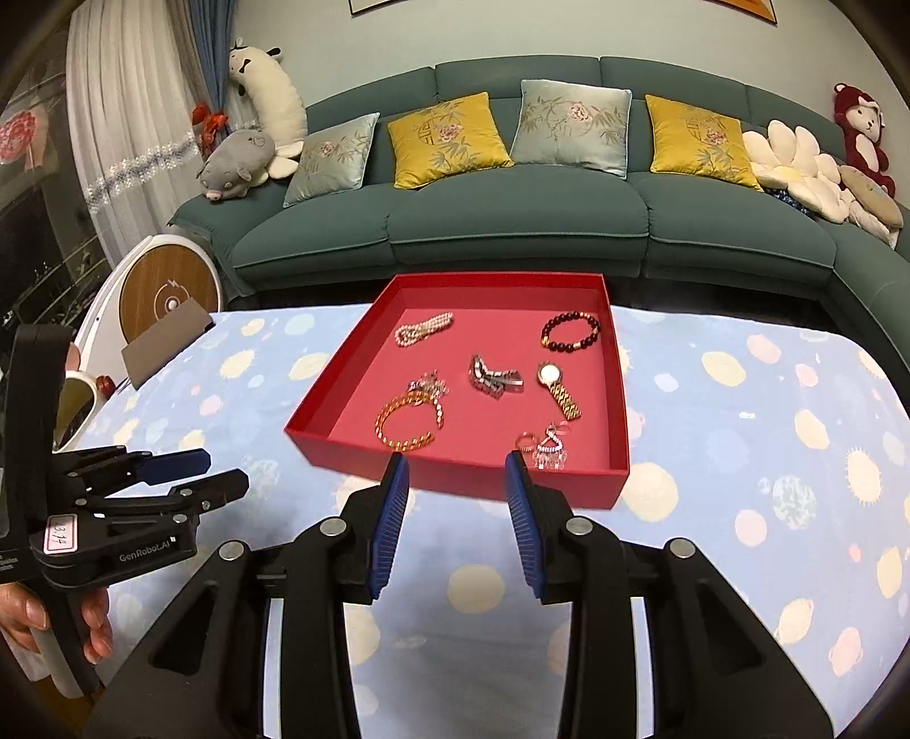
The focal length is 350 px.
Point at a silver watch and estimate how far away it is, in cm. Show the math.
Location: (493, 380)
Endpoints: (469, 369), (521, 390)
Size in the image = sqrt((521 - 469)**2 + (390 - 369)**2) = 56 px
Real size ~ 4.9 cm
Depth = focal length * real size / size in the image = 350 * 4.9 / 56 = 30.6 cm
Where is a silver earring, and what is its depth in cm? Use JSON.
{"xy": [430, 387], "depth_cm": 31.9}
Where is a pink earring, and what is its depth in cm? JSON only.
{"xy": [546, 444], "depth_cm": 25.5}
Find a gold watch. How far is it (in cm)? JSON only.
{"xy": [559, 390], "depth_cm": 28.8}
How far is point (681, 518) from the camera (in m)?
0.185
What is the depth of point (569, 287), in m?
0.359
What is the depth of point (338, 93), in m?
1.309
